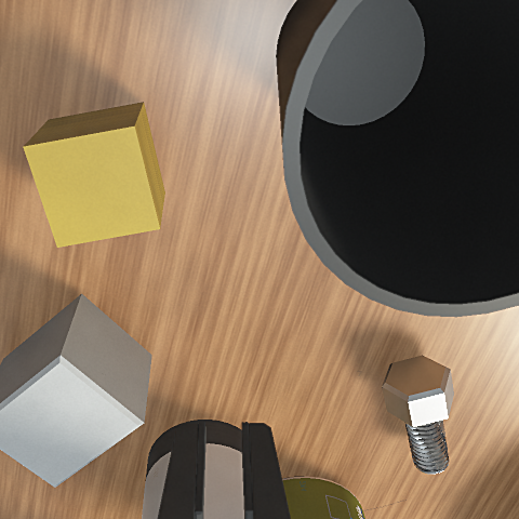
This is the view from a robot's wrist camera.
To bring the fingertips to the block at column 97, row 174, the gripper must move 3.7 centimeters left, 2.9 centimeters up and 7.6 centimeters forward.
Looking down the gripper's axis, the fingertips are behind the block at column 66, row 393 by 6.2 centimeters.
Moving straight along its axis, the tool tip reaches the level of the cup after 6.2 centimeters.
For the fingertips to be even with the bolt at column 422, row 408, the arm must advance 8.5 centimeters.
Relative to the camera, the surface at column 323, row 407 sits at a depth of 26.8 centimeters.
